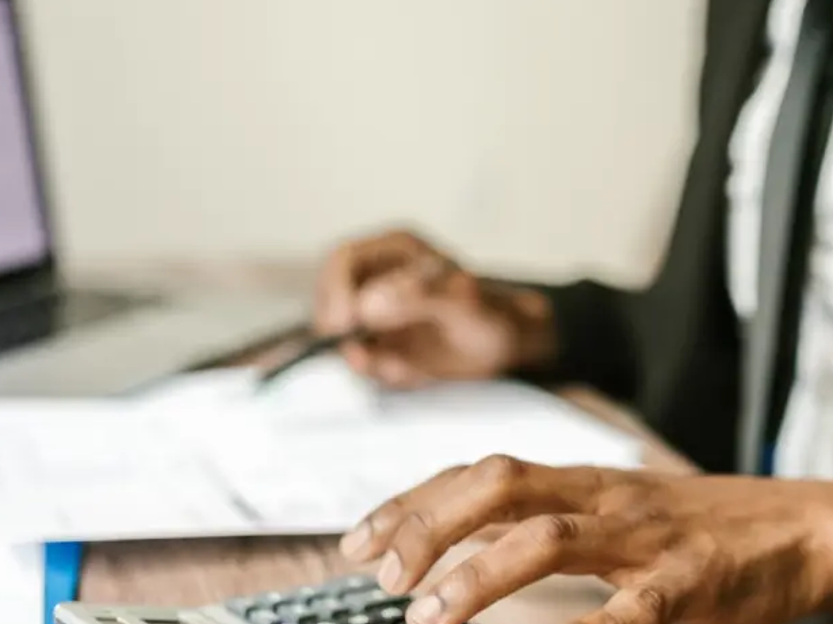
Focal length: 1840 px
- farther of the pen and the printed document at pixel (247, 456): The pen.
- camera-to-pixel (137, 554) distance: 0.75 meters.
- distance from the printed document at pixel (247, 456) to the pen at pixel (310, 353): 0.16 meters.
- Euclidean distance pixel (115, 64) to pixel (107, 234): 0.13 meters.
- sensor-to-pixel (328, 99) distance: 1.47 meters.
